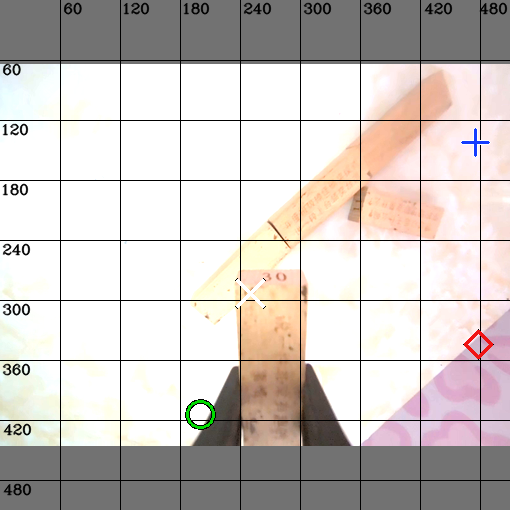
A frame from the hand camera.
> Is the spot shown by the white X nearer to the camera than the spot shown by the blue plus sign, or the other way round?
spot shown by the white X
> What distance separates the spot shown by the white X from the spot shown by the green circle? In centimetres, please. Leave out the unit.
17.8
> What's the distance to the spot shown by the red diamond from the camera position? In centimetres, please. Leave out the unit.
28.3
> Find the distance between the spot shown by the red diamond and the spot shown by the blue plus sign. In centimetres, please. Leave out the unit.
26.5
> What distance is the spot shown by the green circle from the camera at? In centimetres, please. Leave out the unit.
19.3
